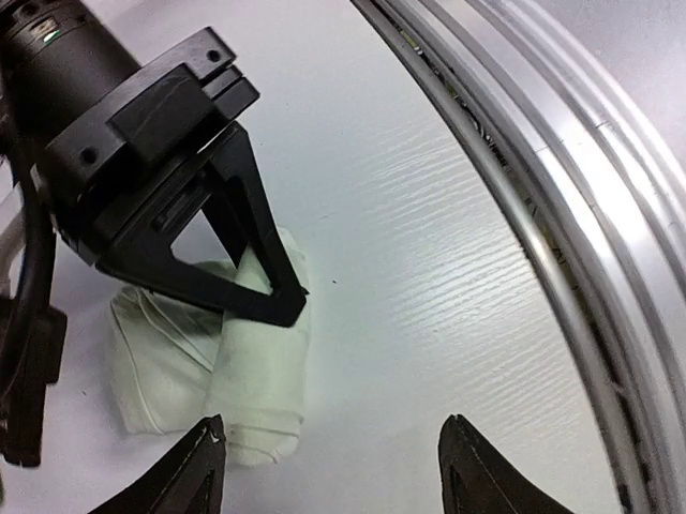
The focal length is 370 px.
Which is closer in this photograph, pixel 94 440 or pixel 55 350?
pixel 55 350

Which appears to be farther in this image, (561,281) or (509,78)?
(509,78)

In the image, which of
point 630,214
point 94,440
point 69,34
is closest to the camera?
point 69,34

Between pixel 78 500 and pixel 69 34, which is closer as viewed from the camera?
pixel 69 34

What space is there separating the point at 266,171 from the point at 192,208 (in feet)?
0.286

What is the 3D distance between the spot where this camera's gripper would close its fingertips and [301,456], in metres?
0.069

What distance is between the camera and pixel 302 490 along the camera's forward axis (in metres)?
0.141

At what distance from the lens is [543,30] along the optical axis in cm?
17.9

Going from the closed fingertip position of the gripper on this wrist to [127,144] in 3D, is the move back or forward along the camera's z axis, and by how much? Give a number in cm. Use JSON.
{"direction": "back", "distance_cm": 2.0}

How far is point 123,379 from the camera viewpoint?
15.4cm

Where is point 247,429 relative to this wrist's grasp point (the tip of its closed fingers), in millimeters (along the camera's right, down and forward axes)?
(-32, 14, 29)

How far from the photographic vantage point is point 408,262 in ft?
0.544

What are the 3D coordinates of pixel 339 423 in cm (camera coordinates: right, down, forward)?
(0.3, 7.6, 14.9)

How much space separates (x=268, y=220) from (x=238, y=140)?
0.104 ft

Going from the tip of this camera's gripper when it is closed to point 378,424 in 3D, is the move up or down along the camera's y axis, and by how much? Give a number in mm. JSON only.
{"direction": "down", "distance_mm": 23}

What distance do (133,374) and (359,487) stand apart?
4.66 inches

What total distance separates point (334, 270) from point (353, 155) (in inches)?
2.47

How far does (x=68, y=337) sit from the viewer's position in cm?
18.8

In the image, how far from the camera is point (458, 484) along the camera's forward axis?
0.259 feet

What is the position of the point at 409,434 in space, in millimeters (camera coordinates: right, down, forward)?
(33, 80, 142)

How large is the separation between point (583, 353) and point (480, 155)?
0.112 meters

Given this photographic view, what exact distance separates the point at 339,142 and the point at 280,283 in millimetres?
91

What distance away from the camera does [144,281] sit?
0.327 ft

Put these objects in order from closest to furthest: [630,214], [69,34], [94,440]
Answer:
[69,34]
[630,214]
[94,440]

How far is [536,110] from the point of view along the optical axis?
0.166 m

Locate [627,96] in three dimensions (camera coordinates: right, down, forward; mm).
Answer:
(176, -91, 155)

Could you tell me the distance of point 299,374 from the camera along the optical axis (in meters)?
0.144
